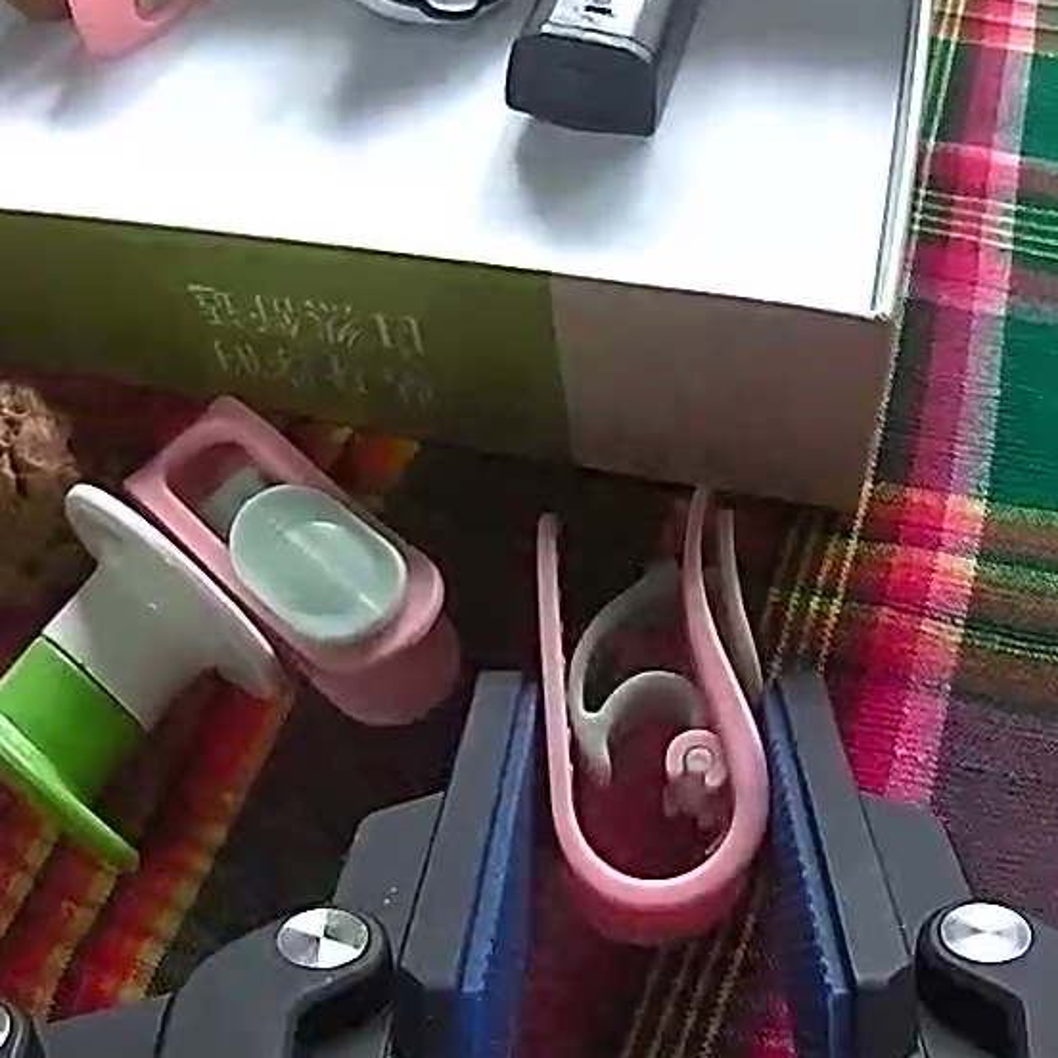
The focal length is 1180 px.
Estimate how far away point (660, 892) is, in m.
0.105
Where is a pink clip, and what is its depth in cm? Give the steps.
Location: (713, 708)
Opposite edges: (545, 726), (755, 710)
Span in the image = √((755 − 545)² + (726 − 710)²) = 211 px
Actual span ≈ 2.1 cm
Distance = focal length × actual span ÷ span in the image = 1180 × 2.1 ÷ 211 = 11.7 cm
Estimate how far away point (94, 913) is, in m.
0.120
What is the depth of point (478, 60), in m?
0.219
